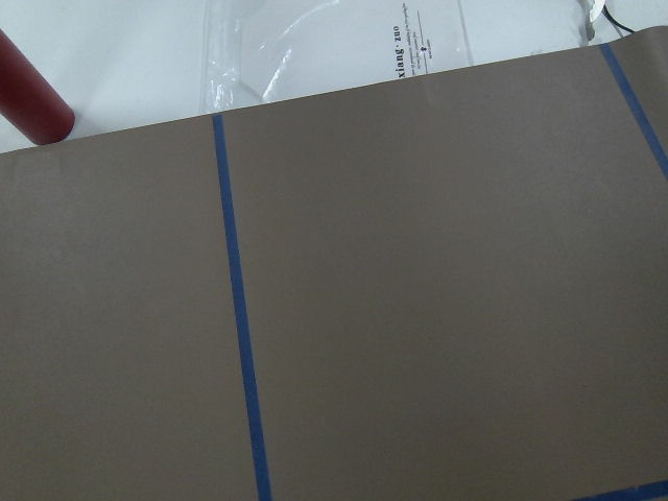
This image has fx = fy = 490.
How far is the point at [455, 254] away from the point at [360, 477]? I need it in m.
around 0.196 m
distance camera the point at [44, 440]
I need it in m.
around 0.380 m
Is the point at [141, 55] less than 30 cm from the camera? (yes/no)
no
